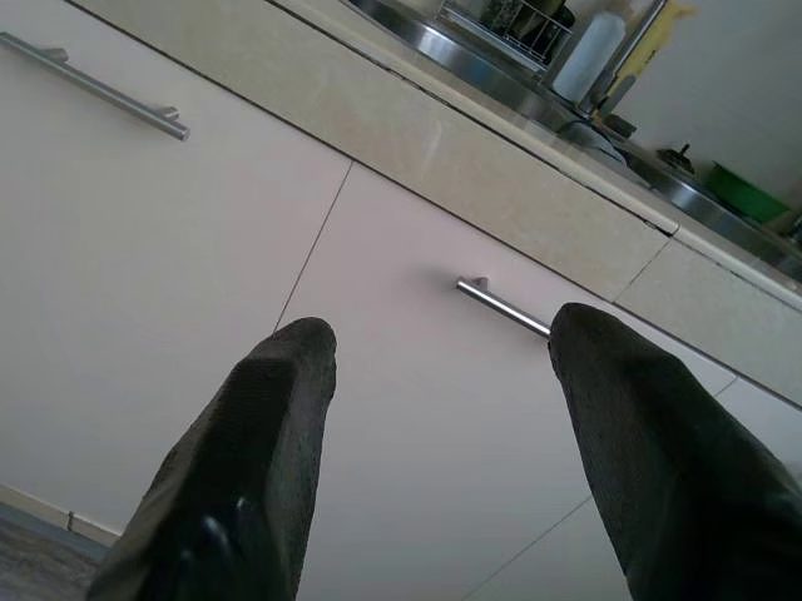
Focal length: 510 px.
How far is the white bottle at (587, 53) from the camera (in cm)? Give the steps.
Physical size ~ 5.8 cm
Edge pixels: (574, 45), (604, 65)
Size in the image = sqrt((604 - 574)**2 + (65 - 45)**2) = 36 px
Distance from the camera = focal length * physical size / size in the image = 510 * 5.8 / 36 = 82.2 cm
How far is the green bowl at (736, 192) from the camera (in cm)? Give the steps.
Physical size ~ 12.3 cm
Edge pixels: (709, 175), (775, 216)
Size in the image = sqrt((775 - 709)**2 + (216 - 175)**2) = 78 px
Distance from the camera = focal length * physical size / size in the image = 510 * 12.3 / 78 = 80.4 cm
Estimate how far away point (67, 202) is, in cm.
46.2
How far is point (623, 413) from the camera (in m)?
0.072
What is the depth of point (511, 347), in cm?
46.3
